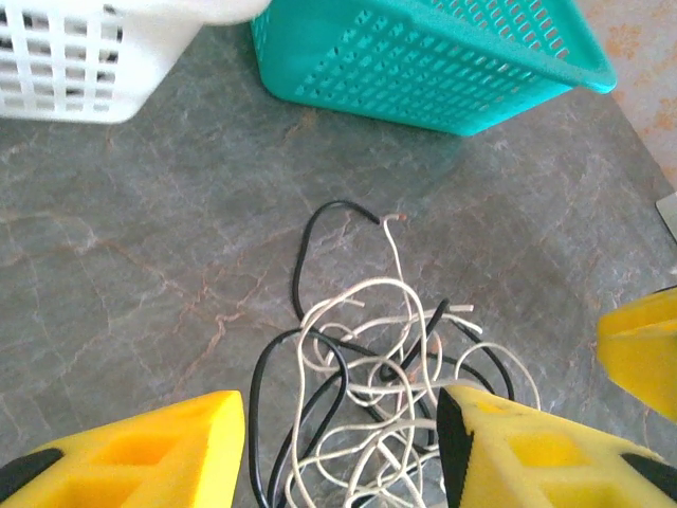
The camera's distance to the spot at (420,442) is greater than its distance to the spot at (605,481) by 6in.
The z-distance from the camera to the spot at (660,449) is 12in.
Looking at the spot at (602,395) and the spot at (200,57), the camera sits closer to the spot at (200,57).
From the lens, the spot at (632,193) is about 19in away.
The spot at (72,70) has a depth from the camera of 6in.
